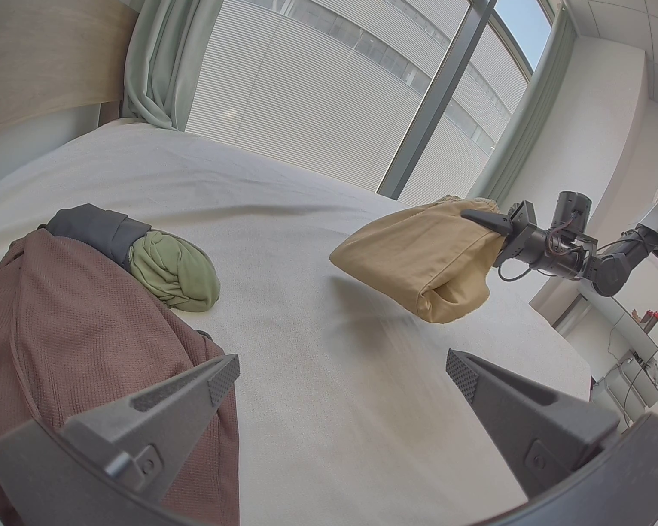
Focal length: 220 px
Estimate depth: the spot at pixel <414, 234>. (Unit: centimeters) 28.1
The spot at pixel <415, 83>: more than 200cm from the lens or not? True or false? False
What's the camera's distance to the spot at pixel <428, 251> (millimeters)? 251
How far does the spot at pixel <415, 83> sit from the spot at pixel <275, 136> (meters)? 0.948
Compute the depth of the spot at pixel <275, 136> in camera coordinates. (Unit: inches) 41.9
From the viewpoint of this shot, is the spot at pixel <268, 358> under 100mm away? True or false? False
